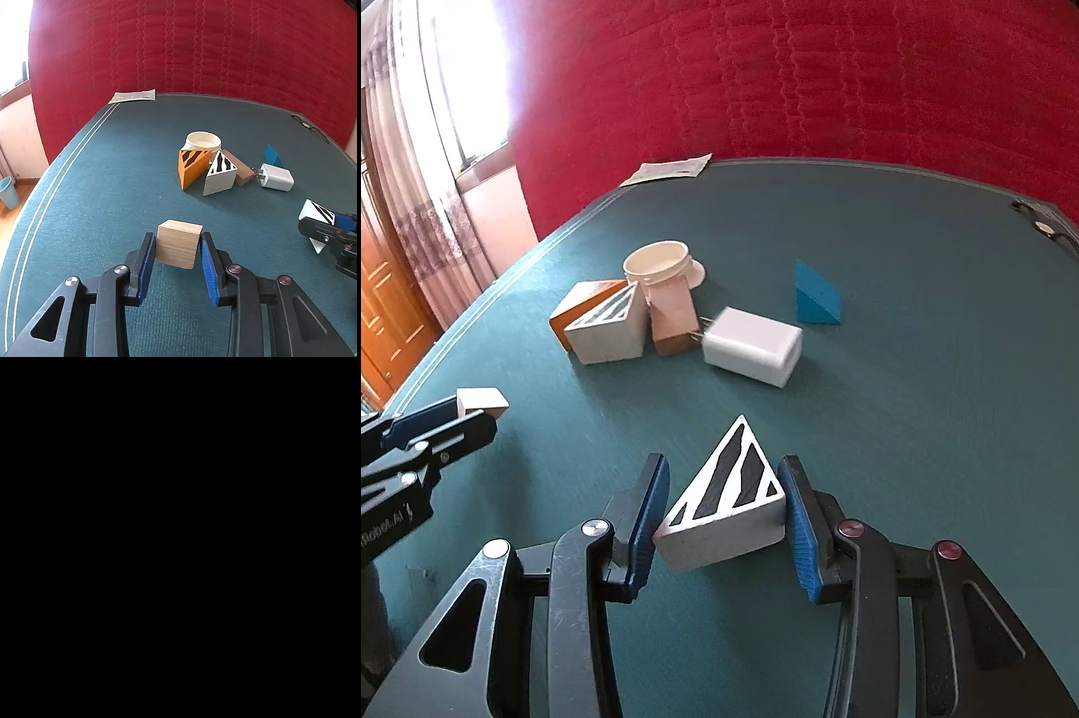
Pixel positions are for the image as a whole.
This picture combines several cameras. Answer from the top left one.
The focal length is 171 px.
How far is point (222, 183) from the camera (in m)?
0.19
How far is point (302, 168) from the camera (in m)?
0.25
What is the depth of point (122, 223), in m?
0.16
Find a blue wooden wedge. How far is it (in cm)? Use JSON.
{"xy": [273, 154], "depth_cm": 23.0}
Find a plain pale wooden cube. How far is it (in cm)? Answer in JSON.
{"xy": [178, 244], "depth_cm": 11.6}
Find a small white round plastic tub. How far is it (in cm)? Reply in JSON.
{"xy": [203, 141], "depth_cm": 24.2}
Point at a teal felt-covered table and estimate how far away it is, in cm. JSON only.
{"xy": [96, 178], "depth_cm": 20.5}
